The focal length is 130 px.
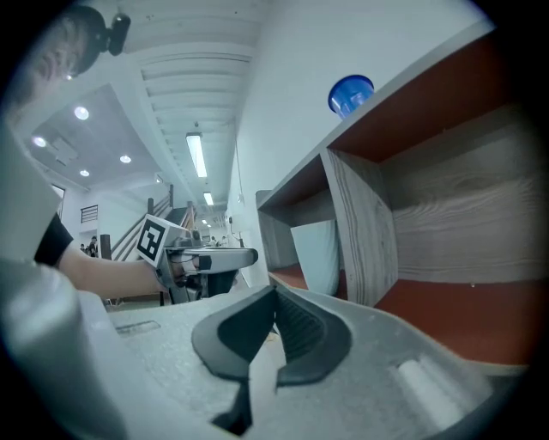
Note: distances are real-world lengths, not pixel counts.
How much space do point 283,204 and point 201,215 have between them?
4375 mm

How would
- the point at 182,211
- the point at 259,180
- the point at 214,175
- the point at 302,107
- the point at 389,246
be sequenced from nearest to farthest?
the point at 389,246 → the point at 302,107 → the point at 259,180 → the point at 214,175 → the point at 182,211

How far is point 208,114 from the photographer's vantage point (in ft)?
4.57

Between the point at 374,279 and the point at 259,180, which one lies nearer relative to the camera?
the point at 374,279

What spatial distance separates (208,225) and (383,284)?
4.58 metres

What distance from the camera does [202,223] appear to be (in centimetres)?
398.7

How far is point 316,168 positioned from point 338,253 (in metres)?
0.14

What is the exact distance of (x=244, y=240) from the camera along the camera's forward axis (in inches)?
50.88

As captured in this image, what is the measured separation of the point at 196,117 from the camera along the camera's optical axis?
4.478ft

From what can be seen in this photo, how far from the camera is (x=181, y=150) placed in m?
1.90

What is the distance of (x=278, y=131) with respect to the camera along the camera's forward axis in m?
0.52

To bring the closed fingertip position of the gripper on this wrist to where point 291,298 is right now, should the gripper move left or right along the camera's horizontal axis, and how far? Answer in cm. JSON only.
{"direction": "right", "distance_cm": 1.8}

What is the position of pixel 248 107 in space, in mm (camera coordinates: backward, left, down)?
(-921, 244, -998)

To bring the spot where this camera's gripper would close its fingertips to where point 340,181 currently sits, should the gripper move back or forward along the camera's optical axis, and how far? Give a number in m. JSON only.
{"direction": "forward", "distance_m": 0.021}

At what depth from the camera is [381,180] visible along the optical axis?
17.1cm

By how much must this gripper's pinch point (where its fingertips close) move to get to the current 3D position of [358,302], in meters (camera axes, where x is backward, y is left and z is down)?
(-0.008, -0.097, 0.037)

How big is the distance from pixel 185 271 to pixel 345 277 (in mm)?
287

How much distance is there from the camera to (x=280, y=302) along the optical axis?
9.6 centimetres

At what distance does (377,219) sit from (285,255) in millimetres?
315

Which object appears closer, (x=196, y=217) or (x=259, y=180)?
(x=259, y=180)

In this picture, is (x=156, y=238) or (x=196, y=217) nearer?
(x=156, y=238)

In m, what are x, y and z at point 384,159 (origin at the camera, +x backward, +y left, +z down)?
(-0.161, -0.175, -0.099)

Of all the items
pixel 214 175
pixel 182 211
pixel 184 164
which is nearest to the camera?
pixel 184 164

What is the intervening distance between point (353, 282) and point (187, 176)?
12.070 ft

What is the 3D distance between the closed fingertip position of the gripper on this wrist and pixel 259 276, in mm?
1153

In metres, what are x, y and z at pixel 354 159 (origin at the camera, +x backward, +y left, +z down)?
(-0.148, -0.105, -0.082)

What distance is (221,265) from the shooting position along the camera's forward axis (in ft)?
0.49
